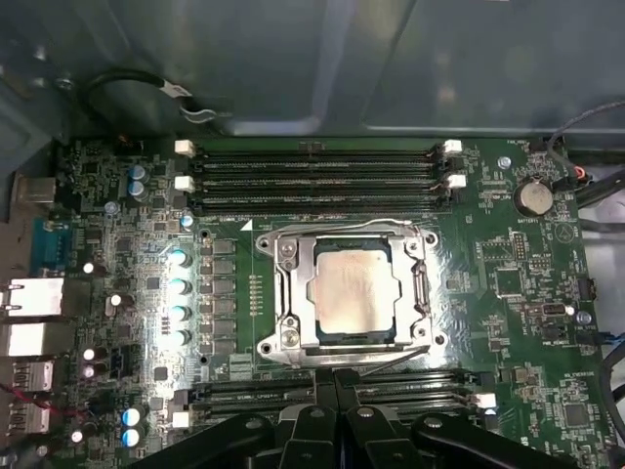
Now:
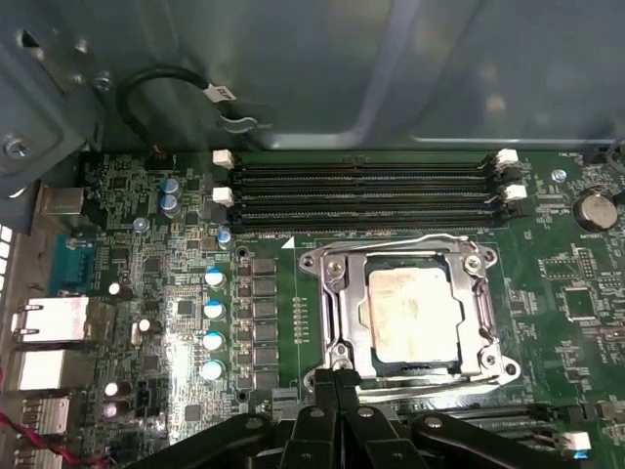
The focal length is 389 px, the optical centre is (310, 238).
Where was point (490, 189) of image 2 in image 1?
[436, 176]
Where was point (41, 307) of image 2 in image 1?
[22, 286]
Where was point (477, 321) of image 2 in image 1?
[413, 298]
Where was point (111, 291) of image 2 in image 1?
[86, 270]
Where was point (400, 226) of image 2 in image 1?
[351, 210]
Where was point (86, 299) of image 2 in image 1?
[62, 279]
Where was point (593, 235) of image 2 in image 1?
[529, 220]
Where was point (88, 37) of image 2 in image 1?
[45, 46]
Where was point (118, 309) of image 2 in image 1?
[94, 284]
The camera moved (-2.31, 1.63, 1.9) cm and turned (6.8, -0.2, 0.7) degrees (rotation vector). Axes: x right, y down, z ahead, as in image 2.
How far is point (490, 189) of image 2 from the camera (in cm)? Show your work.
In image 1: (436, 176)
Lens distortion: small
Without the rotation = (436, 176) rotated by (-6.8, 0.2, -0.7) degrees = (436, 221)
Parallax in x = 436 - 490 = -54 px
Pixels from centre = 436 - 310 = 126 px
Depth = (focal length · move right - pixels from centre · move ahead) / parallax = (389 · (-2.31) - 126 · 1.9) / (-54) = (-898.59 - 239.4) / (-54) = -1137.99 / (-54) = 21.1 cm
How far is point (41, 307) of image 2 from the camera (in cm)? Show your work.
In image 1: (22, 286)
Lens distortion: small
Without the rotation = (22, 286) rotated by (-6.8, 0.2, -0.7) degrees = (19, 337)
Parallax in y = 337 - 307 = 30 px
Pixels from centre = 337 - 238 = 99 px
Depth = (focal length · move down - pixels from centre · move ahead) / parallax = (389 · 1.63 - 99 · 1.9) / 30 = (634.07 - 188.1) / 30 = 445.97 / 30 = 14.9 cm
